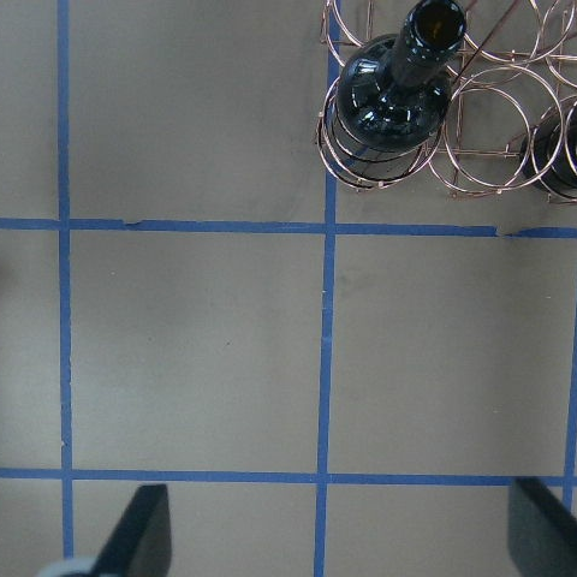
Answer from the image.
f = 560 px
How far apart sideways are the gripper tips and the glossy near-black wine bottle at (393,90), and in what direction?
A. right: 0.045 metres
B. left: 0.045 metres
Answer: A.
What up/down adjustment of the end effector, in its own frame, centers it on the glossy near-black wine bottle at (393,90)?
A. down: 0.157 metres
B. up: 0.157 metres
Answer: B.
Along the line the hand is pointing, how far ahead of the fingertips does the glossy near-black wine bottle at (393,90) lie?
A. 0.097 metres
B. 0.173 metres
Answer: B.
